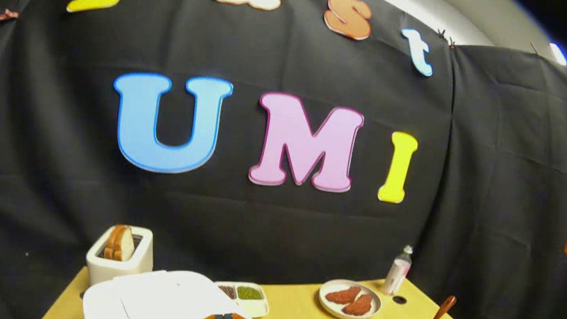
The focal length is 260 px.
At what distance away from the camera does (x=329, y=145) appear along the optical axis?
2.555 ft

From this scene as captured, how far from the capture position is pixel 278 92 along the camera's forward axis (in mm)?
722

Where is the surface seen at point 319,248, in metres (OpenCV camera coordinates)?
(0.135, 0.333, 0.812)

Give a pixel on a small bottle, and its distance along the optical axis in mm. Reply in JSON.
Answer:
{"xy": [397, 271], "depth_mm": 698}

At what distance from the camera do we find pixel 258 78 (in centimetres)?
69.9

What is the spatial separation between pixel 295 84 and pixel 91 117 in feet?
1.934

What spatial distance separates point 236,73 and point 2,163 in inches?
30.53

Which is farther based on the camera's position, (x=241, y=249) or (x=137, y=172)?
(x=241, y=249)

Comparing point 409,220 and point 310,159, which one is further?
point 409,220

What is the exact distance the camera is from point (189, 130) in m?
0.637

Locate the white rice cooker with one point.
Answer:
(143, 309)

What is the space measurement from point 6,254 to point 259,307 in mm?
857

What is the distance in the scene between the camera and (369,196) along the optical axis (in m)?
0.856

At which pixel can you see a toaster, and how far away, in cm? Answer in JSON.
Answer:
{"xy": [119, 255], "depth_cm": 40.7}

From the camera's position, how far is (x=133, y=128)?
1.885 feet

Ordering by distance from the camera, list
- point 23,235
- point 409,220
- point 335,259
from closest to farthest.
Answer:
point 23,235 < point 335,259 < point 409,220

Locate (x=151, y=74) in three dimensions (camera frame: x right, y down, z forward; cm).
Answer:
(-33.0, -27.4, 58.0)

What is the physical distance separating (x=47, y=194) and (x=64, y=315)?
1.328 feet

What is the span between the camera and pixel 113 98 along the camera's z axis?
546mm

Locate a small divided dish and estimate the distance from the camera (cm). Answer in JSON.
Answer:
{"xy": [244, 294], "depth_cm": 59.2}

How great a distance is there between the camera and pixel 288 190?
2.478ft
